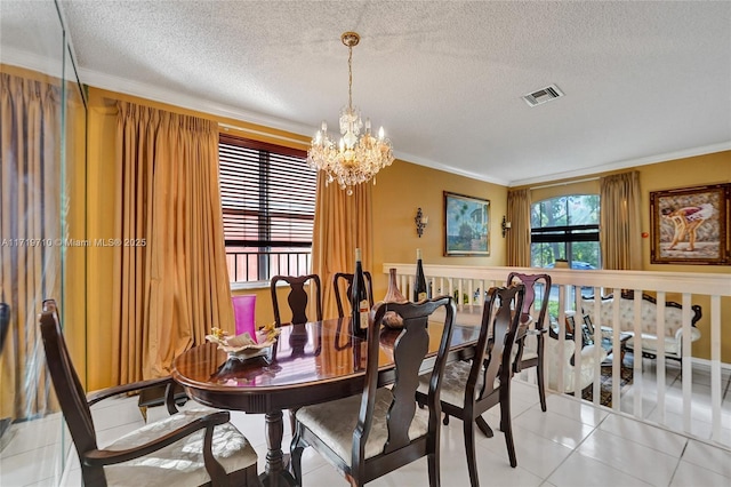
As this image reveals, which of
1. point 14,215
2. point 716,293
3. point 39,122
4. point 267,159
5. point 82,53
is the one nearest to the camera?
point 14,215

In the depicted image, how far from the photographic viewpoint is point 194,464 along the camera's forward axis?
120 cm

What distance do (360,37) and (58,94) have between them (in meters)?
1.83

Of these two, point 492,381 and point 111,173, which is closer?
point 492,381

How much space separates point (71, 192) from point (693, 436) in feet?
14.4

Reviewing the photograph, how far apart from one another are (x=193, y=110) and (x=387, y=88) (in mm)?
1870

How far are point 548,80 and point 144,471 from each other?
3587 mm

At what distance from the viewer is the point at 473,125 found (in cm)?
381

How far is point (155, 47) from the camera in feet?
7.69

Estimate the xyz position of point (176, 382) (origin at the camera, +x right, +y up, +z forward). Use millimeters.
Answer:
(-842, -618, 1476)

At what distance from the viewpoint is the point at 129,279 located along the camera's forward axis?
276cm

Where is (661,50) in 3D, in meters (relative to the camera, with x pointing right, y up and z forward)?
(2.11, 1.37, 2.36)

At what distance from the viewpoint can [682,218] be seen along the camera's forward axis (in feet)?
15.1

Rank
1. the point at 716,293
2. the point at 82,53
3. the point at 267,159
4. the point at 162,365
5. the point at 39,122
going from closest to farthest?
the point at 39,122 < the point at 716,293 < the point at 82,53 < the point at 162,365 < the point at 267,159

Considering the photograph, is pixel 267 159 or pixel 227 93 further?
pixel 267 159

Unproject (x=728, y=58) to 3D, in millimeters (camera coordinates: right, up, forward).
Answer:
(2676, 1361, 2443)

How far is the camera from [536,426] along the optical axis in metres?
2.28

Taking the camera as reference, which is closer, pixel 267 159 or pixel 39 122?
pixel 39 122

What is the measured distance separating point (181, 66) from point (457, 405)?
10.1ft

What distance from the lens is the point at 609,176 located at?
5.30 m

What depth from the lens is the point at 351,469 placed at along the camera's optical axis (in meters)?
1.29

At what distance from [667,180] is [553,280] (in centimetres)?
354

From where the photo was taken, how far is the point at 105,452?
101cm
